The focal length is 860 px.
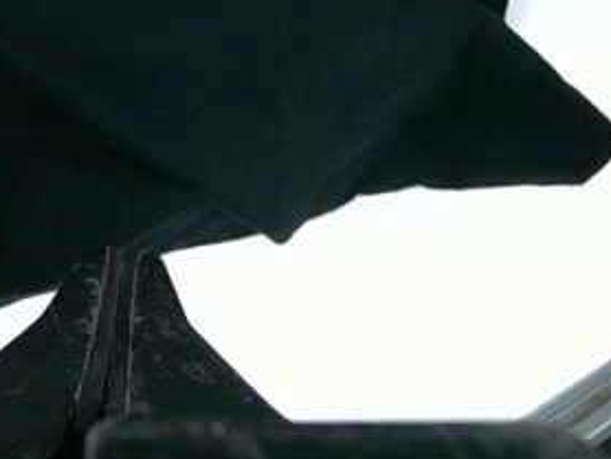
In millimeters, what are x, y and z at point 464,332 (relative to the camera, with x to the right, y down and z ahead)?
(62, 41, 365)

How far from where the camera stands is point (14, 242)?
18.9 centimetres

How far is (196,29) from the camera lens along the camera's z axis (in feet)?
0.65

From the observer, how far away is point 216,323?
27.8cm

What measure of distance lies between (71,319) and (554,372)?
34.7cm

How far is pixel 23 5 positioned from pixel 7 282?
0.06m

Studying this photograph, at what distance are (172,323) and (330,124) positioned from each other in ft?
0.42

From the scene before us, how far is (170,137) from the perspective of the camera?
19.3 cm

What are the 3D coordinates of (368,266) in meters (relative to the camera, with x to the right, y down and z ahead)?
(0.021, 0.013, 0.315)

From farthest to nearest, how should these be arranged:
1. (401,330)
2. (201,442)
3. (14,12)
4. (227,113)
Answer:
(401,330)
(227,113)
(14,12)
(201,442)

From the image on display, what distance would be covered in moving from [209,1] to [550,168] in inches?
4.84

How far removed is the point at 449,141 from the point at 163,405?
19.7 cm

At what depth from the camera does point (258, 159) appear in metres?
0.21

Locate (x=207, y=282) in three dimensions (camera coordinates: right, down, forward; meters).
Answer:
(-0.031, 0.016, 0.270)

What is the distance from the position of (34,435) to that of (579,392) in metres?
0.40

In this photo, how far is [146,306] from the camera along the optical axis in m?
0.11

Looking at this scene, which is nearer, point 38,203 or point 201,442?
point 201,442

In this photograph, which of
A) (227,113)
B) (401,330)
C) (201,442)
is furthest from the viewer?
(401,330)

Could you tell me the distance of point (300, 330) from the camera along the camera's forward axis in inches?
11.97

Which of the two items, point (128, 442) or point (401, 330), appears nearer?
point (128, 442)

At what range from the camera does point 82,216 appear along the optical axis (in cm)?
19.6

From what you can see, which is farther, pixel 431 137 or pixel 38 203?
pixel 431 137

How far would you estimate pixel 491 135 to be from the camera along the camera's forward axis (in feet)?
0.86
